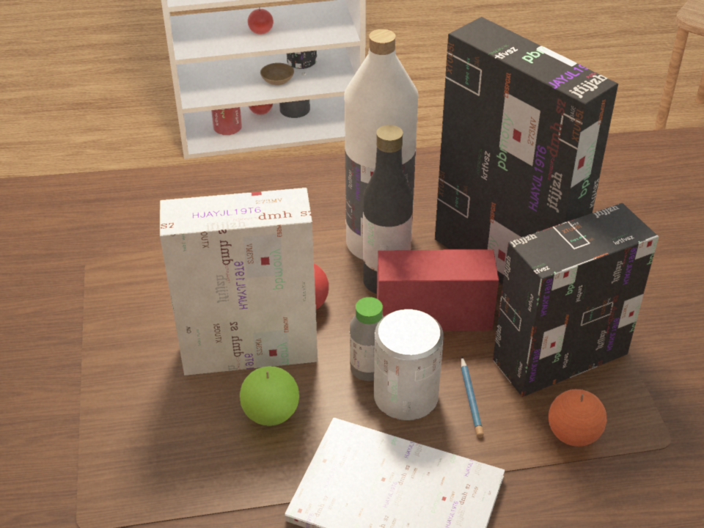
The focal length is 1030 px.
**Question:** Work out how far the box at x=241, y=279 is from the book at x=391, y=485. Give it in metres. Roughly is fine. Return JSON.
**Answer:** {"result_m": 0.27}

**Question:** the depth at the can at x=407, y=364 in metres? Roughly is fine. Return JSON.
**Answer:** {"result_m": 1.09}

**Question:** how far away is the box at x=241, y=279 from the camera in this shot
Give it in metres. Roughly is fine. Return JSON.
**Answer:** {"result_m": 1.11}

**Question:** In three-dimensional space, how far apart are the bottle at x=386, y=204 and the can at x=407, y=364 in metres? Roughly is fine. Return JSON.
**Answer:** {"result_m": 0.21}

